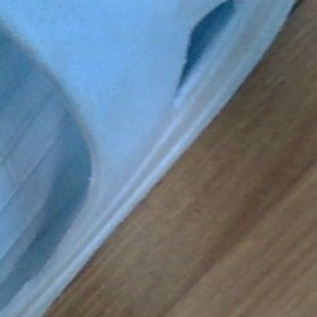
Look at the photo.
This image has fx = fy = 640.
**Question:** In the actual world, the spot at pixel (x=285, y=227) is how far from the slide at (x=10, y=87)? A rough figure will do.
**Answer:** ~9 centimetres

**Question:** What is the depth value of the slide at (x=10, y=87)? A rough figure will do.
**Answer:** ~18 centimetres

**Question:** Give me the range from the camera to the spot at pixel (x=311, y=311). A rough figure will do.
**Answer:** ~18 centimetres

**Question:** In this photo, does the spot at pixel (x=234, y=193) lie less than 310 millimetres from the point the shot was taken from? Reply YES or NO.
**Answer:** YES

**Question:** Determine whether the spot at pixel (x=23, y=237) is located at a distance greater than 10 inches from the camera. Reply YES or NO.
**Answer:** NO

